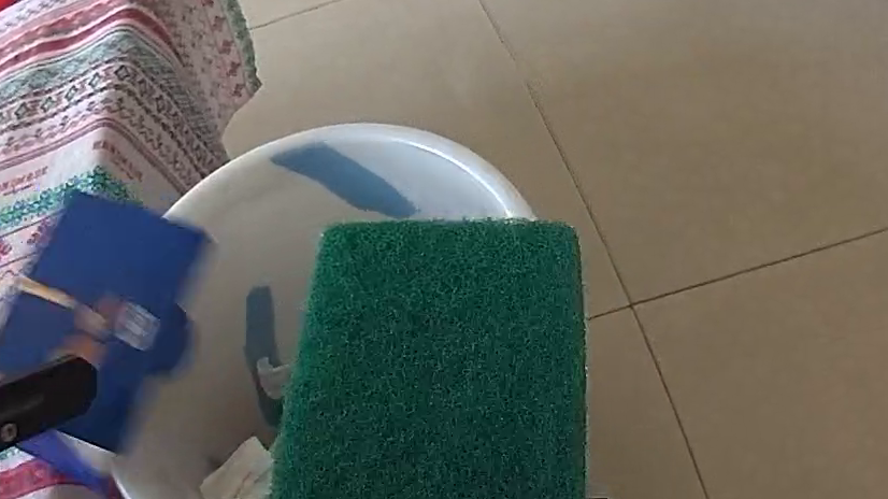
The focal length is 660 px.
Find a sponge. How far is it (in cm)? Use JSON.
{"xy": [427, 494], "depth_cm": 11.8}
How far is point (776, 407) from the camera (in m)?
0.497
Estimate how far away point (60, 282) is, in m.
0.209
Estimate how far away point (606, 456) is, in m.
0.507
